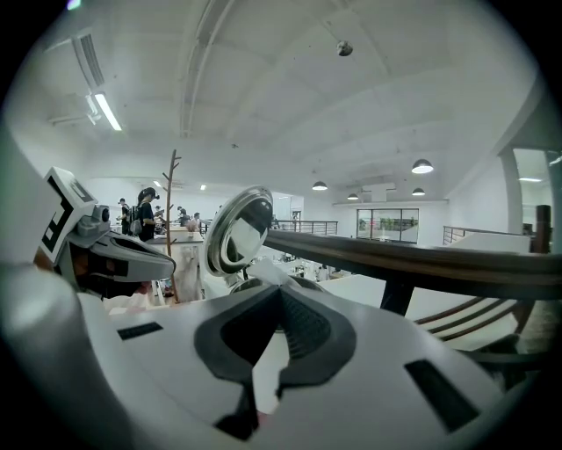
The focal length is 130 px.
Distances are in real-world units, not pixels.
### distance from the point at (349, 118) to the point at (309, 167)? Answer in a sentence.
distance from the point at (349, 118) to the point at (309, 167) is roughly 8.4 ft

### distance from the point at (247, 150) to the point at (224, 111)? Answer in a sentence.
distance from the point at (247, 150) to the point at (224, 111) is roughly 5.3 ft

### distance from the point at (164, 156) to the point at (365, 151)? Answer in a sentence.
distance from the point at (164, 156) to the point at (365, 151) is roughly 20.3 ft

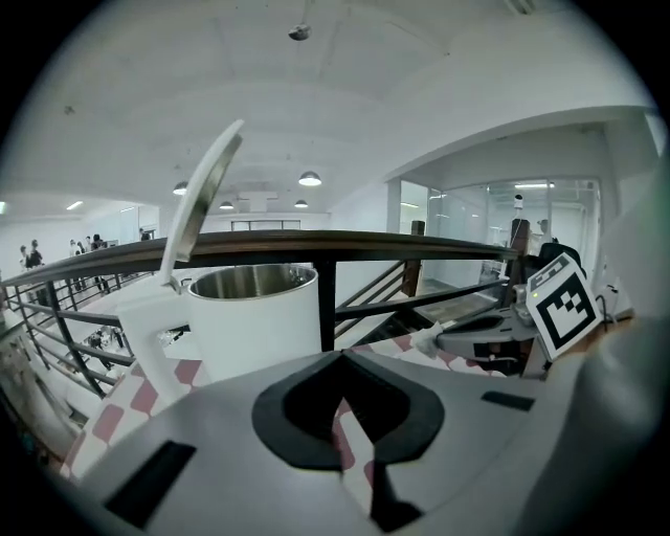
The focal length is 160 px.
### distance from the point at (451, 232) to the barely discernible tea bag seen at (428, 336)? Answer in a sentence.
distance from the point at (451, 232) to the barely discernible tea bag seen at (428, 336) is roughly 14.4 ft

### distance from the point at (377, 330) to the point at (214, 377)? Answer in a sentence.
distance from the point at (377, 330) to the point at (214, 377) is roughly 7.9 ft

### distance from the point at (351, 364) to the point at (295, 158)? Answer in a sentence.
distance from the point at (351, 364) to the point at (295, 158) is roughly 16.0 ft

